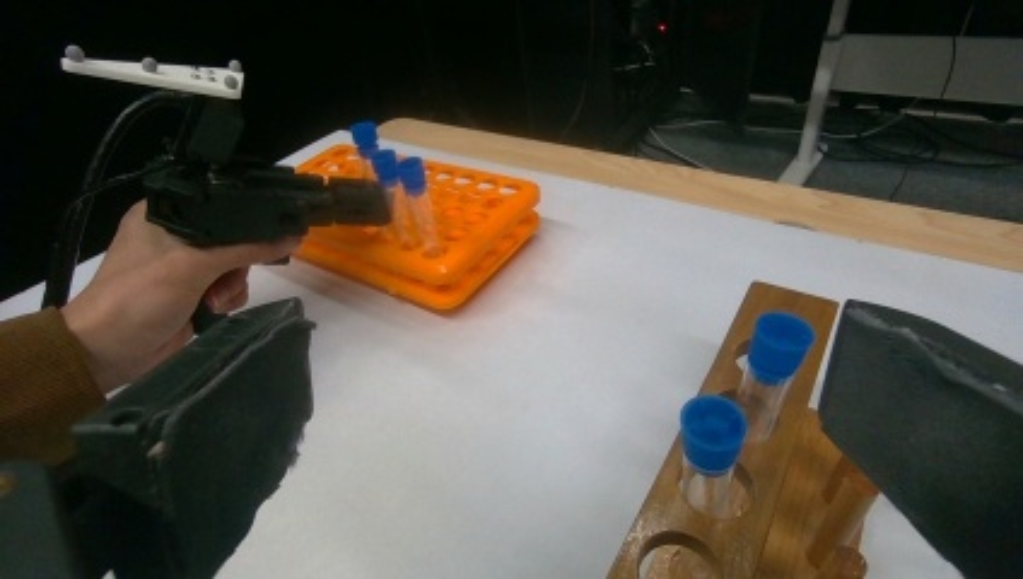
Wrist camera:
If the frame stays fixed, which way must the picture move to put the wooden tube rack at (679, 544) in the centre, left or right?
Answer: Left.
If the camera pans right, does the blue cap at (712, 416) leave the frame earlier or later than whatever is at the centre right now?
Answer: Later.
Suppose the blue cap at (712, 416) gets nudged to the right in the picture; would it end up more centred?
Answer: No.
